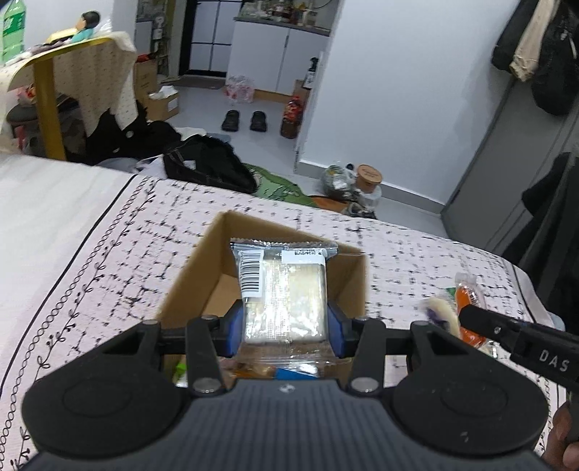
Q: I'd like the distance from the camera to the cardboard box at (203, 275).
A: 25 cm.
Q: how far away is the spot at pixel (362, 17) from the camera in this shot
A: 81 cm.
Q: what depth is the spot at pixel (299, 71) at
A: 202 cm.
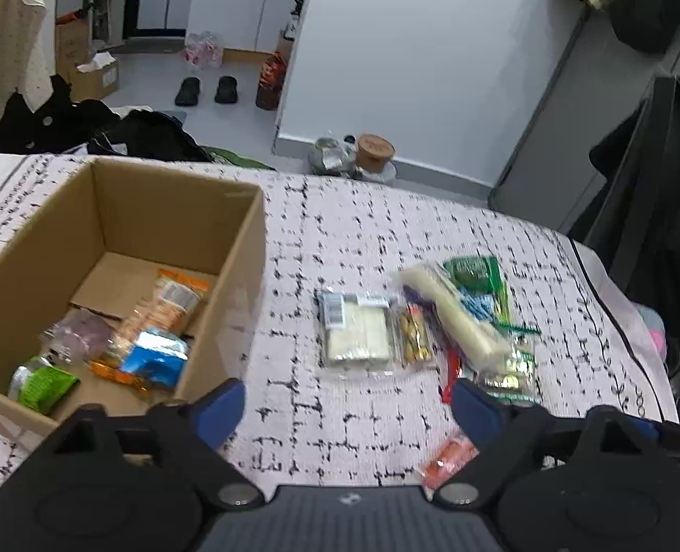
Q: I'd like the distance from the camera to the cardboard box at (115, 238).
A: 30 cm.
Q: how far away is the spot at pixel (304, 10) from the camera in this shot
A: 102 cm.
Q: what depth is the spot at pixel (511, 155) at
A: 140 cm.
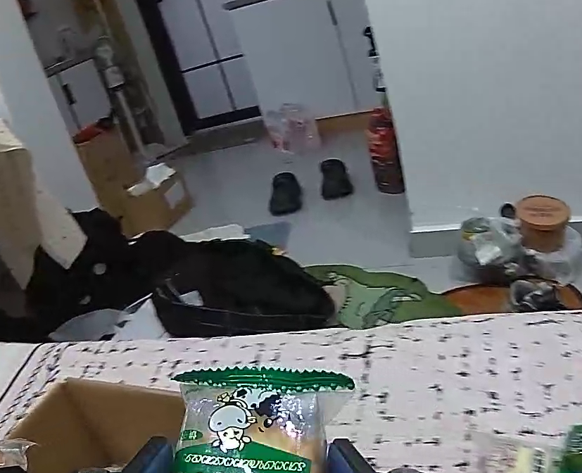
Q: I'd like the distance from the camera to the box at (81, 422).
A: 35 cm.
Q: how far away is the spot at pixel (305, 276) from the camera in this shot
A: 123 cm.
Q: what depth is the spot at pixel (523, 30) at
A: 107 cm.
